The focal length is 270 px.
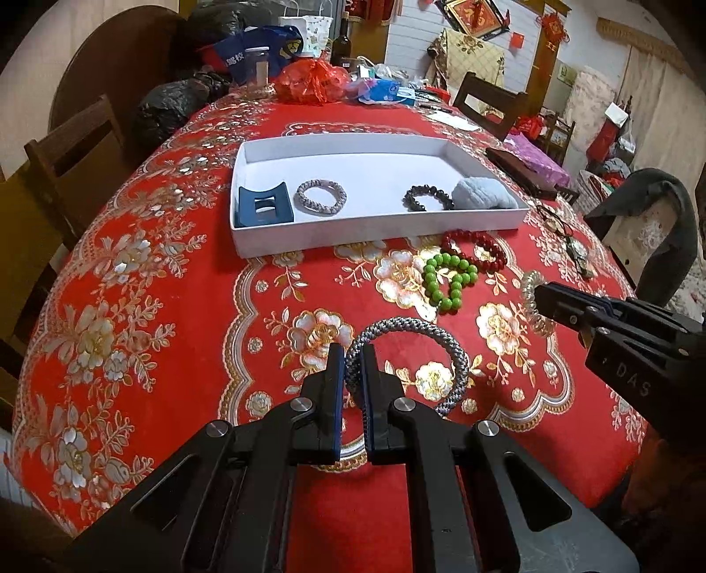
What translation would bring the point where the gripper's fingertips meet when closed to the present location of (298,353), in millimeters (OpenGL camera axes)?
(-34, -9, -46)

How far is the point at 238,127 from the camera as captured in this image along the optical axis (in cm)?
46.1

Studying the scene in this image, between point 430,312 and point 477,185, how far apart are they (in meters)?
0.17

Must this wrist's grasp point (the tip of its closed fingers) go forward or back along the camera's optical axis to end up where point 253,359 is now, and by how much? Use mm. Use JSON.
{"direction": "forward", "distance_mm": 40}

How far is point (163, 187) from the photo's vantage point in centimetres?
30.3

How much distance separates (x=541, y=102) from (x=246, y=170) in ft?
12.62

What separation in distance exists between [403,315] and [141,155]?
3.217 ft

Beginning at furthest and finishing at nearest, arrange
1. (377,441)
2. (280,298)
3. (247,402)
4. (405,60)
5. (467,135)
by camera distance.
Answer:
(405,60) > (467,135) > (280,298) > (247,402) > (377,441)

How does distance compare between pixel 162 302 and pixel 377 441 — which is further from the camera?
pixel 162 302

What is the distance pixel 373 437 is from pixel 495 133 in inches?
37.85

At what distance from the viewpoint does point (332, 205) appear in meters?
0.28

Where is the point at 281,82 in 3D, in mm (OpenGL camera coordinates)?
(-192, 586, -590)

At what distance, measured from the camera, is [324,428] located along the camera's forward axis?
70mm

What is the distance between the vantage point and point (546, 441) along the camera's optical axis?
139 millimetres

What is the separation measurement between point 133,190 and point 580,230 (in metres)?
0.74

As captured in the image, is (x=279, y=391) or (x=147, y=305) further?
(x=147, y=305)

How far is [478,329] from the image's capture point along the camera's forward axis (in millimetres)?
200

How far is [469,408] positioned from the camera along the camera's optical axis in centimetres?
15.9

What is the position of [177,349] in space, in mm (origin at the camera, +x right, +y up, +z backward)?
(-125, -44, -166)

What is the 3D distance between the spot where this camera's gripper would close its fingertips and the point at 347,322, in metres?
0.07

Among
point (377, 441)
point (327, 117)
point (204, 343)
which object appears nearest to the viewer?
point (377, 441)

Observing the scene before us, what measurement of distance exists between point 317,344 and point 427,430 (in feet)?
0.41

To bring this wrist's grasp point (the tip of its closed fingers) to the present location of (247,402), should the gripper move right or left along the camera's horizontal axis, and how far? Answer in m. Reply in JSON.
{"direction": "left", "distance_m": 0.063}

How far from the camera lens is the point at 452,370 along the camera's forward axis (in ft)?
0.58

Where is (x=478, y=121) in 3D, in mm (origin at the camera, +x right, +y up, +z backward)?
(471, 610, -775)

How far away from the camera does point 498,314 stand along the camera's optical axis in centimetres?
21.1

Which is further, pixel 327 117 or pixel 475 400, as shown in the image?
pixel 327 117
